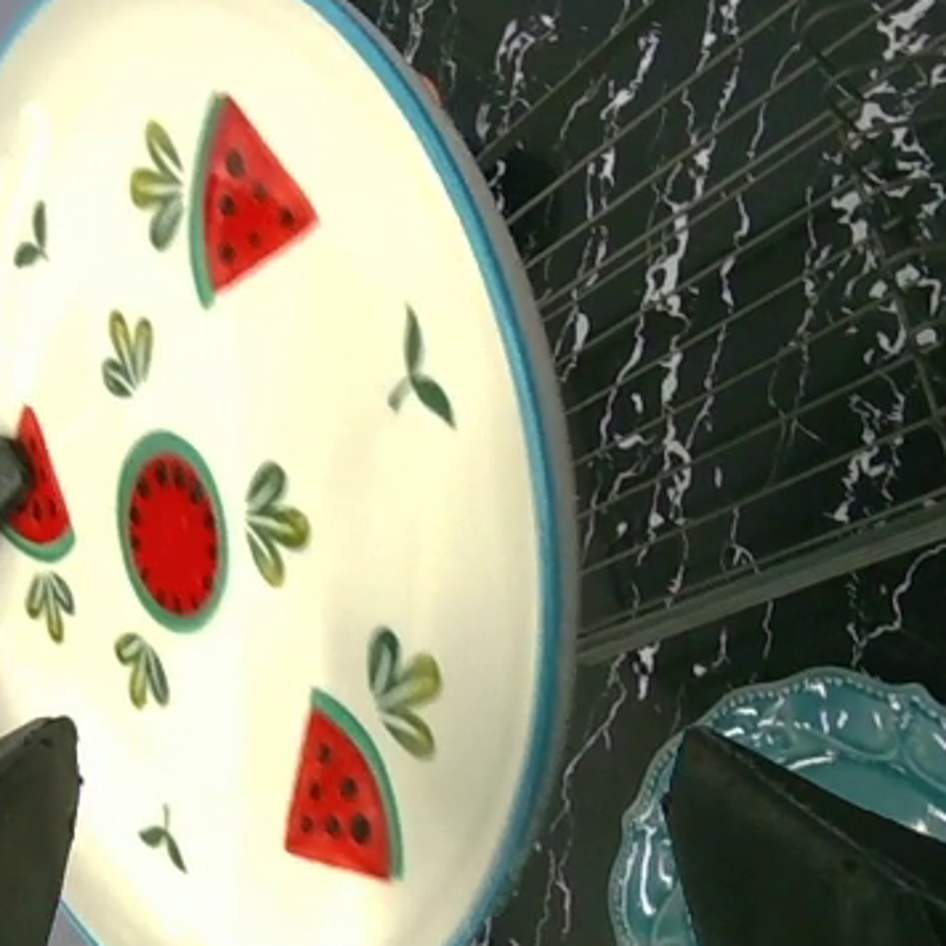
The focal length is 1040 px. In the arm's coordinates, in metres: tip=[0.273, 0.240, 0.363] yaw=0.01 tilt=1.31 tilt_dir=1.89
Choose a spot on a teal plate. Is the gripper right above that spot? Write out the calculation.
Teal plate: at (880, 745)
Going straight down, the gripper lands at: (413, 752)
Gap right in the picture ≈ -0.068 m (measured in the arm's xy plane; from this camera angle, the point appears right of the landing spot)
Gap up in the picture ≈ 0.045 m
Picture right, in the arm's axes = (cos(yaw), sin(yaw)) = (cos(0.01), sin(0.01)) = (1.000, 0.010)
Picture up, in the arm's axes = (-sin(yaw), cos(yaw)) = (-0.010, 1.000)
Move = gap right × picture right + gap up × picture up = -0.068 × (1.000, 0.010) + 0.045 × (-0.010, 1.000) = (-0.068, 0.044) m
Target = tip + move = (0.273, 0.240) + (-0.068, 0.044) = (0.205, 0.284) m
Length of the move = √((-0.068)² + 0.044²) = 0.081 m
Lined up (within 0.02 m)? 0.081 ≥ 0.02, so no
